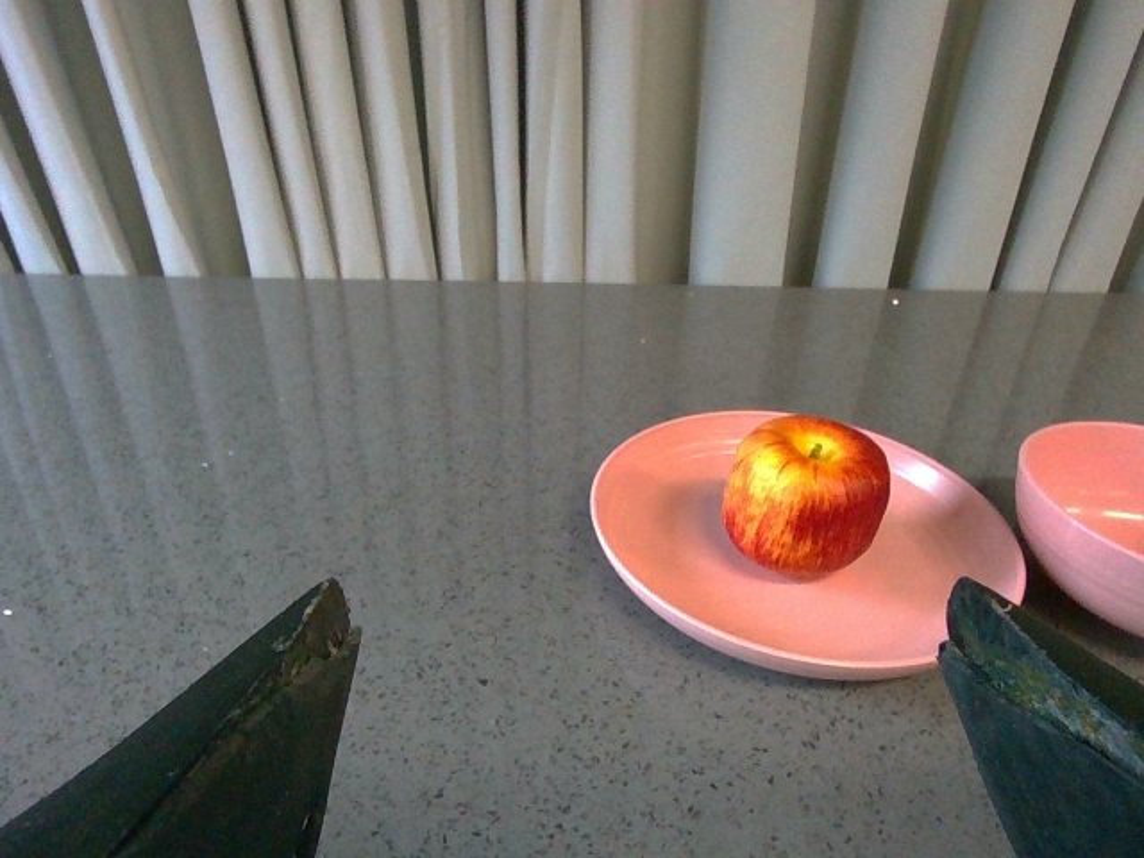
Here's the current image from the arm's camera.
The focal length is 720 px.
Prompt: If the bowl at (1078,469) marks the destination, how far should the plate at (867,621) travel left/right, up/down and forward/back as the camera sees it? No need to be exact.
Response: 13 centimeters to the right, 6 centimeters up, 5 centimeters forward.

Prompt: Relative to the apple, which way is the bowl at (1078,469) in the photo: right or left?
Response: Right.

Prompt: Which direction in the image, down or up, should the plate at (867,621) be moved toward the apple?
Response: Up.

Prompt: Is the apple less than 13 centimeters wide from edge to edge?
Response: Yep.

